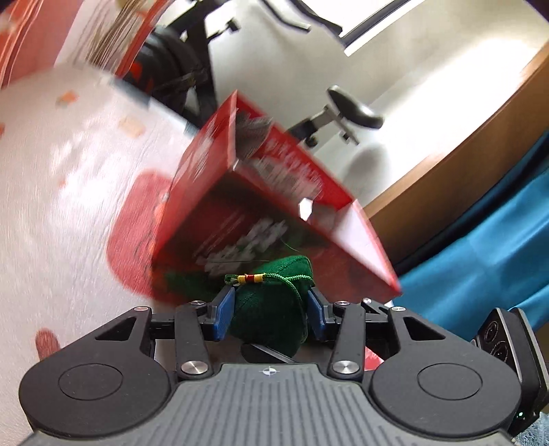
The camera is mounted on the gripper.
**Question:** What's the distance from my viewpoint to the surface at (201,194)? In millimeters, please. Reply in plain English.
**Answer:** The camera is 180 millimeters from the surface at (201,194).

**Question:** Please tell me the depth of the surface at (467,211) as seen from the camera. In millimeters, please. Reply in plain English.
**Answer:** I'd estimate 794 millimeters.

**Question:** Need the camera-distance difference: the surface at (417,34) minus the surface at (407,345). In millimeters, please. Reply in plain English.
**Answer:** Looks like 766 millimeters.

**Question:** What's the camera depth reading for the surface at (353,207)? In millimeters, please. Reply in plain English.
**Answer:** About 471 millimeters from the camera.

